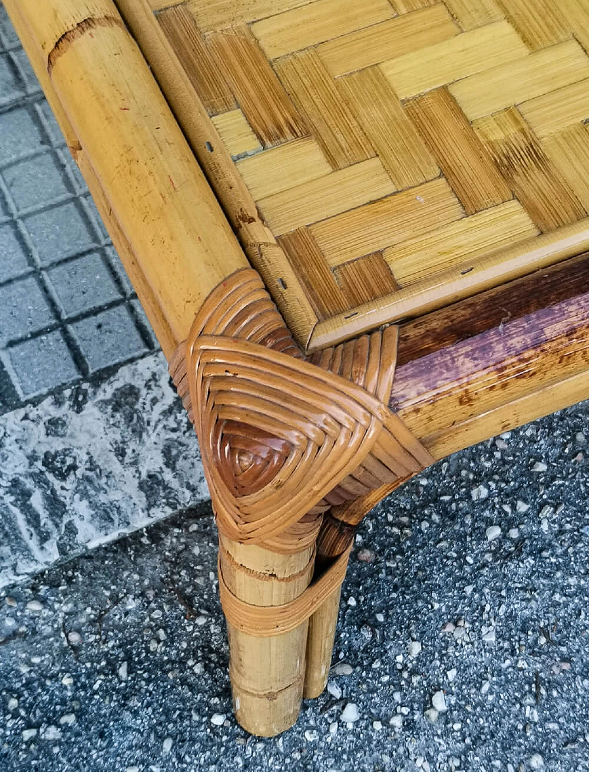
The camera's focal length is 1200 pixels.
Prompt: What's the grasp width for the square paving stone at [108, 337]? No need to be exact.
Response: About 5 centimetres

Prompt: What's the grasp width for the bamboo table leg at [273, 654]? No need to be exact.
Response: About 5 centimetres

